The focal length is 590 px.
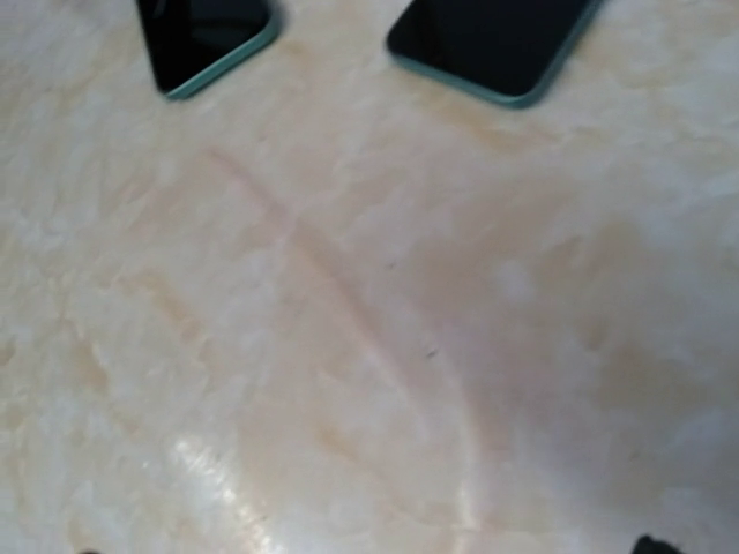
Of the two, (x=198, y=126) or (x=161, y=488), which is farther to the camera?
(x=198, y=126)

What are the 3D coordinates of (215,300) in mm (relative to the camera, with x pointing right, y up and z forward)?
(-62, -10, 242)

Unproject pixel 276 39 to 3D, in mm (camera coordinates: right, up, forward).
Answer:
(-43, 116, 275)

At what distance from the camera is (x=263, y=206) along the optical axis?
0.247m

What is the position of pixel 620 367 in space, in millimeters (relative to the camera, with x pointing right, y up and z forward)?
(82, -29, 177)

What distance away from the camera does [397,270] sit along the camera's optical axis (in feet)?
0.707

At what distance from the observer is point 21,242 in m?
0.305

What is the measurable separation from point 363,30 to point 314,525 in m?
0.209

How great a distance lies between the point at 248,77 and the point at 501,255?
0.154 metres

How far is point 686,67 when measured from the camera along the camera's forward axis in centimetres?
19.6

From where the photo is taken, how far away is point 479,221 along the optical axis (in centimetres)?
20.9

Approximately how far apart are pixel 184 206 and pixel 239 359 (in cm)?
8.1

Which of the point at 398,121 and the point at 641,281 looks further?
the point at 398,121

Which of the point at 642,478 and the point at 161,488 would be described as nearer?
the point at 642,478

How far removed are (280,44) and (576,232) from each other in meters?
0.169

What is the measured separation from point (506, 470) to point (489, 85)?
5.40 inches

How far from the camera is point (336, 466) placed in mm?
202

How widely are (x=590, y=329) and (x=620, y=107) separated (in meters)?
0.084

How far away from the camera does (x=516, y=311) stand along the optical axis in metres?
0.195

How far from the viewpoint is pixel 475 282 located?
20.3 centimetres

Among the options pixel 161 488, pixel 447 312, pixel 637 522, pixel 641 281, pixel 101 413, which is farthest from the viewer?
pixel 101 413

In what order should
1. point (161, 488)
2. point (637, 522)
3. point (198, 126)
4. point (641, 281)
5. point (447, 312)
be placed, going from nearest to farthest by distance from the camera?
point (637, 522), point (641, 281), point (447, 312), point (161, 488), point (198, 126)

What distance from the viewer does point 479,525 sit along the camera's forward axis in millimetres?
178
